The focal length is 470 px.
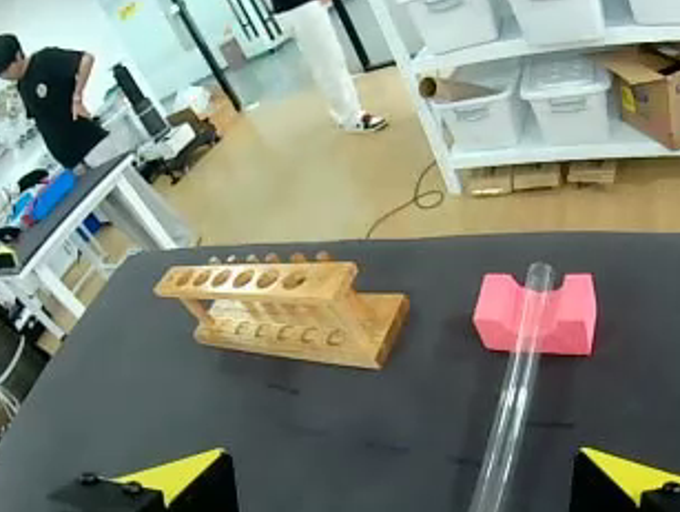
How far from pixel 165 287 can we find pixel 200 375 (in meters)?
0.097

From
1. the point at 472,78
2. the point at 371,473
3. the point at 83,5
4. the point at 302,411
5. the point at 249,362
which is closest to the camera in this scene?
the point at 371,473

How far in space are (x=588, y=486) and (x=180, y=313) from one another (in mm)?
553

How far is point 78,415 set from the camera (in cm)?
52.1

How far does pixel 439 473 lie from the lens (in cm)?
27.3

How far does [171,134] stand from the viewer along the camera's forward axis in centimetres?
378.1

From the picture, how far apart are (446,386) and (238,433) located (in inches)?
7.34

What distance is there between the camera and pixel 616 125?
1.399 meters

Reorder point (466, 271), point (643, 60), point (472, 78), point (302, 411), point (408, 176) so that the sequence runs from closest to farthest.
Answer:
point (302, 411) < point (466, 271) < point (643, 60) < point (472, 78) < point (408, 176)

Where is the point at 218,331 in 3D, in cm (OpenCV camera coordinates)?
(-12.9, 7.6, 47.7)

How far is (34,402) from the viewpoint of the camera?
613mm

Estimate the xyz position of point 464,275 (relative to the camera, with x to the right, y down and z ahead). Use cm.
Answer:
(10.6, 1.7, 39.4)

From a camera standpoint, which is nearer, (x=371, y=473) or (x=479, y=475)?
(x=479, y=475)

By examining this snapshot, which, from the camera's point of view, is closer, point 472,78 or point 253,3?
point 472,78

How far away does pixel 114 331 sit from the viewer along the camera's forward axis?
63.0 centimetres

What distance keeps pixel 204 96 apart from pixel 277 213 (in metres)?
2.304

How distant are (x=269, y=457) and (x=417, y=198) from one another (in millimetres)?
1691

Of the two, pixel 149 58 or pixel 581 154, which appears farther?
pixel 149 58

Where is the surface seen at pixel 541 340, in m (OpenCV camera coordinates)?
(0.133, 0.055, 0.287)

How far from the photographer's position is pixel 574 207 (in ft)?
4.789

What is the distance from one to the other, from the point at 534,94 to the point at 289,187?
1534mm

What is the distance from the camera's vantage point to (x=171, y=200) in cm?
352.2

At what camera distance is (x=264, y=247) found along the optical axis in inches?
23.38
